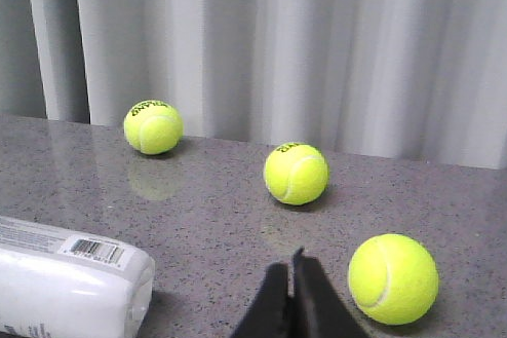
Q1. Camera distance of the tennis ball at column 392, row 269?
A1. The tennis ball at column 392, row 269 sits about 35.6 cm away.

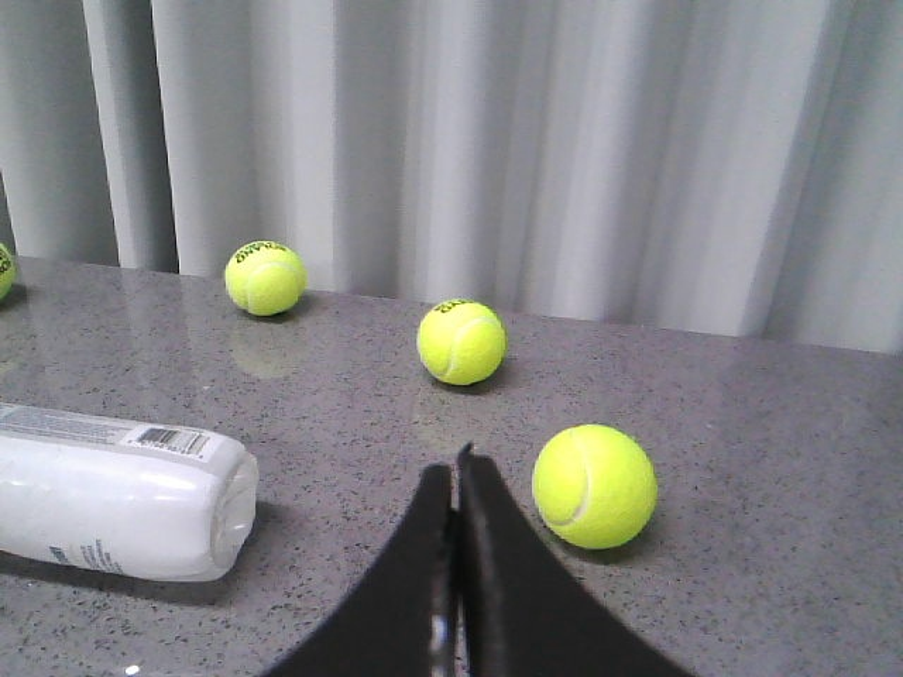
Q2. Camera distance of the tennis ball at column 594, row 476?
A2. The tennis ball at column 594, row 476 sits about 35.6 cm away.

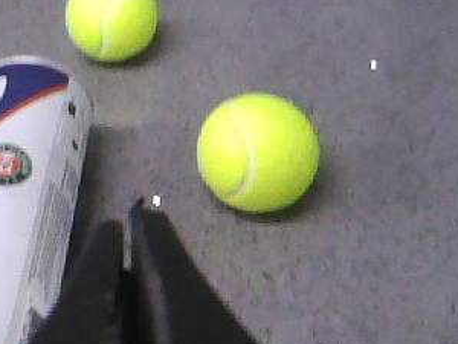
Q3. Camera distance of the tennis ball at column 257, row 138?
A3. The tennis ball at column 257, row 138 sits about 39.2 cm away.

